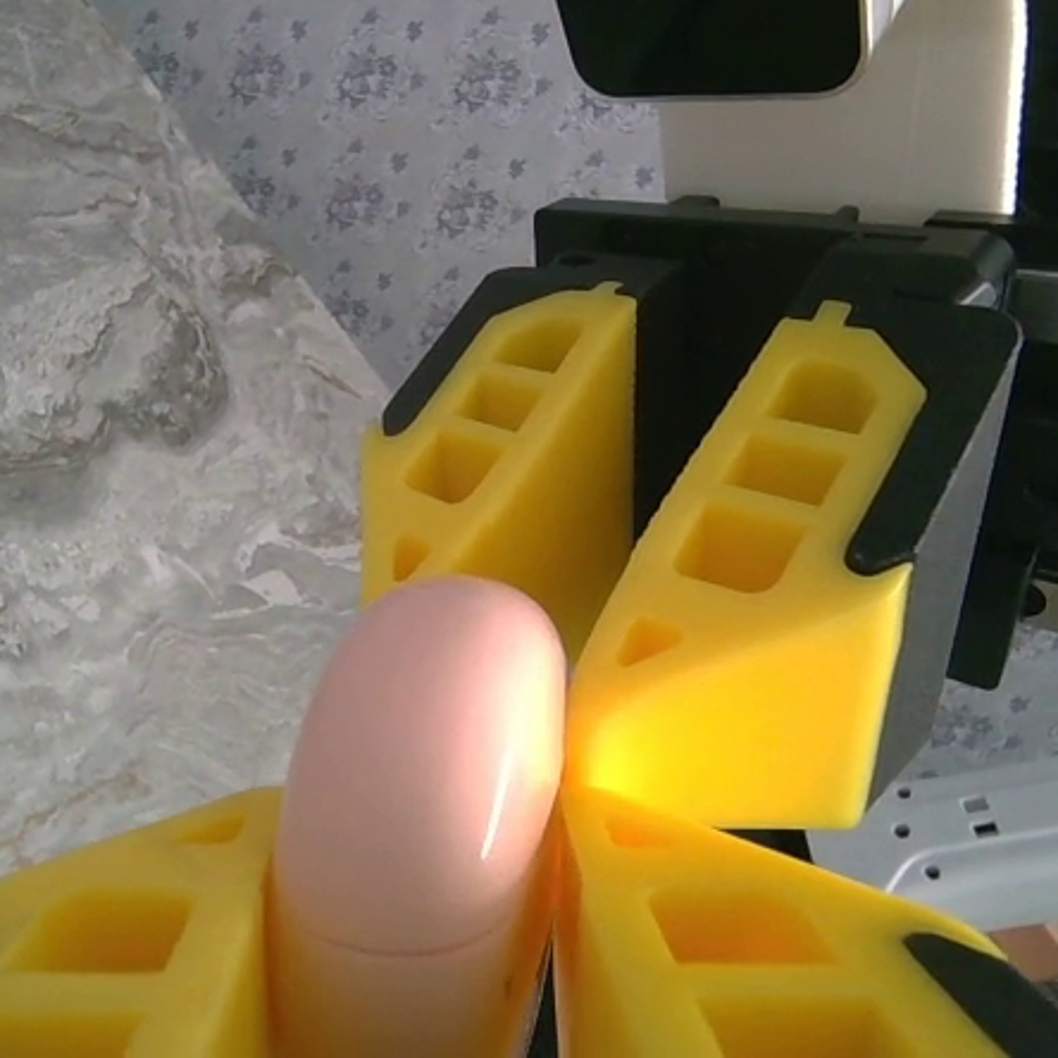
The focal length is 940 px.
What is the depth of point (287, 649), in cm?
44.7
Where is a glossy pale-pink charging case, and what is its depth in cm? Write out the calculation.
Location: (422, 775)
Opposite edges: (282, 807), (550, 832)
Apparent size = sqrt((550 - 282)^2 + (832 - 807)^2) = 269 px
Actual size ≈ 2.1 cm
Depth = focal length * actual size / apparent size = 940 * 2.1 / 269 = 7.3 cm
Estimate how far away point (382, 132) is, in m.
0.670
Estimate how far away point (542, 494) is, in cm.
11.9
